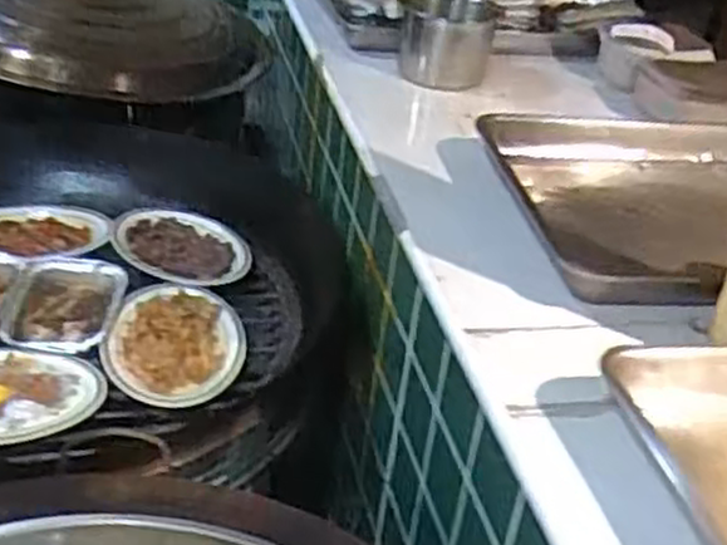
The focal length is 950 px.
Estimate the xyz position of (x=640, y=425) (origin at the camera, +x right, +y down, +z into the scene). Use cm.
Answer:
(22.8, 12.5, 78.4)

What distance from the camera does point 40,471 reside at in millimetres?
913

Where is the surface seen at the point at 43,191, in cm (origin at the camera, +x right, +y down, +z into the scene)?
(-55.1, -13.9, 162.3)

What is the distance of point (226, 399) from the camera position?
3.743 ft

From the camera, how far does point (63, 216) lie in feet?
4.905

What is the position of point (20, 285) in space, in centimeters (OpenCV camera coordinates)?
(-48.5, 1.9, 133.4)

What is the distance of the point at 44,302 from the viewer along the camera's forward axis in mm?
1299

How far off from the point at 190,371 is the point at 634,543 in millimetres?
659

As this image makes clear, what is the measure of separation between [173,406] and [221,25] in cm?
101.4

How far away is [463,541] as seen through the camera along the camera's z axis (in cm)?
90.9

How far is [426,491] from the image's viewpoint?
1.005 m

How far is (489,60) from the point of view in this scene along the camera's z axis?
150.1 centimetres

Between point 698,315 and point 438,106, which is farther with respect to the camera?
point 438,106

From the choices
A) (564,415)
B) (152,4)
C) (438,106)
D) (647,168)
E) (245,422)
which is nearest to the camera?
(564,415)

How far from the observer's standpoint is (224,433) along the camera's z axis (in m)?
1.107

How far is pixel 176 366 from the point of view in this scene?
1.189m

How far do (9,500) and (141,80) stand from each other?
0.871m

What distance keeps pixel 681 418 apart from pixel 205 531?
0.430 meters

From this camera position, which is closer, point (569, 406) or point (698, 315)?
point (569, 406)

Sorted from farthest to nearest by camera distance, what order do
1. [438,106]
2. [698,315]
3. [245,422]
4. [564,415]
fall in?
[438,106]
[245,422]
[698,315]
[564,415]

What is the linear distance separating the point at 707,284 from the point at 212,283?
0.694 meters

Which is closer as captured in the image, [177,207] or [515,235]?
[515,235]

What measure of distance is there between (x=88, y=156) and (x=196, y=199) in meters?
0.216
